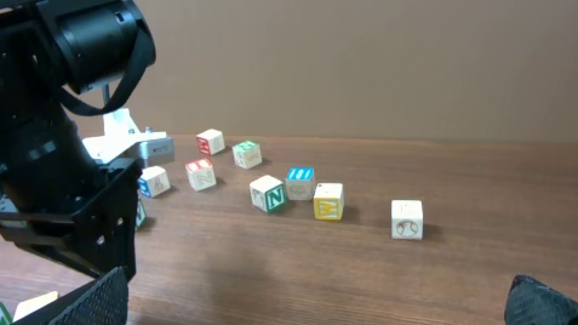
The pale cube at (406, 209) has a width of 1.2 inches.
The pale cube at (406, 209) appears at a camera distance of 15.7 inches.
